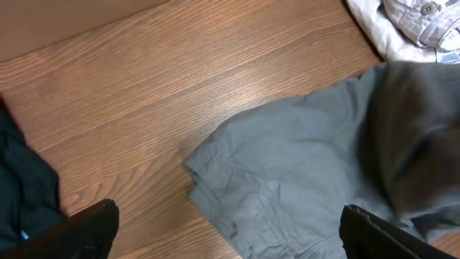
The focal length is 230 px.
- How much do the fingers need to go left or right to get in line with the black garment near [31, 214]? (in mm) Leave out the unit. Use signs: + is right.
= -291
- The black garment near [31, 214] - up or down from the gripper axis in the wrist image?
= down
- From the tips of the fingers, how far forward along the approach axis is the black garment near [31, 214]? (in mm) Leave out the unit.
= 177
